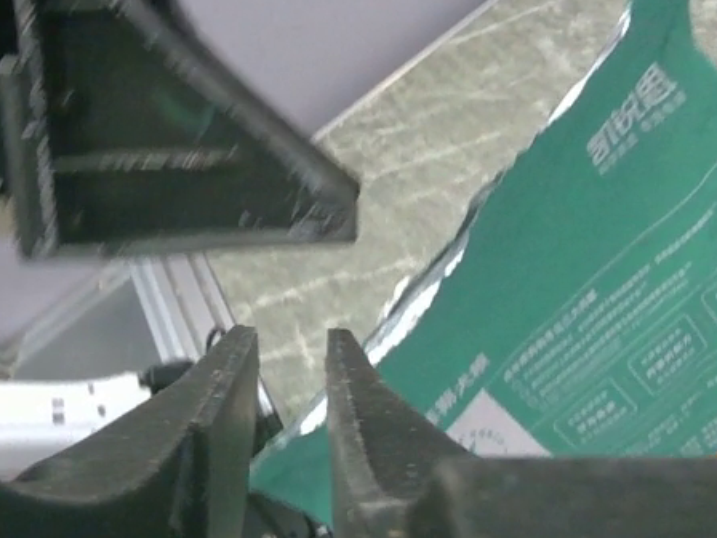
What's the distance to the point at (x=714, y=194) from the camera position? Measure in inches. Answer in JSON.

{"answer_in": 10.7}

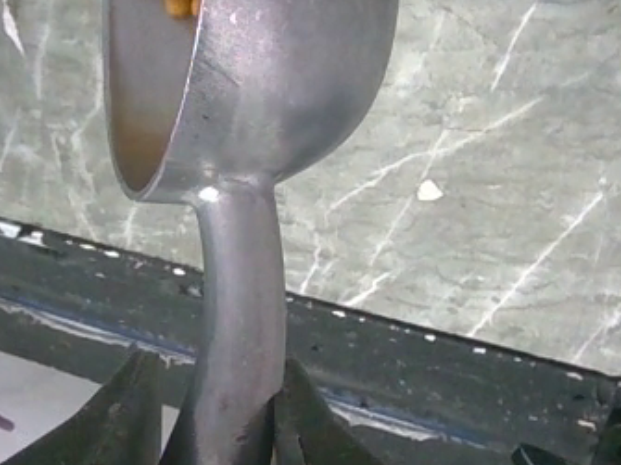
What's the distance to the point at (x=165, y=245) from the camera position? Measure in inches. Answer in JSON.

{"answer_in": 14.7}

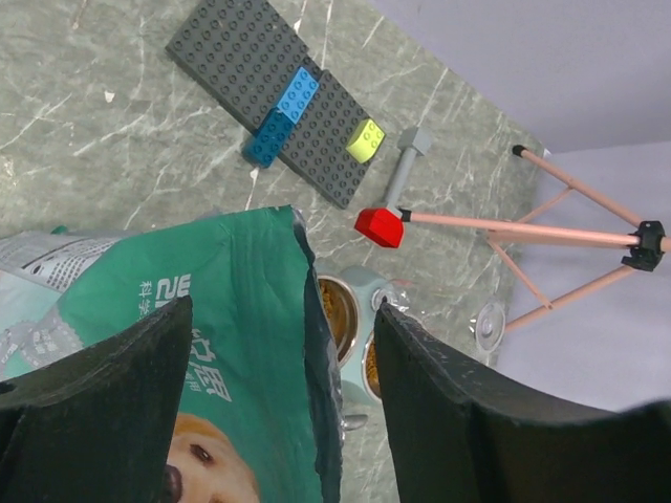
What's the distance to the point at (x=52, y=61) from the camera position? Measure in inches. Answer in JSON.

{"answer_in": 15.7}

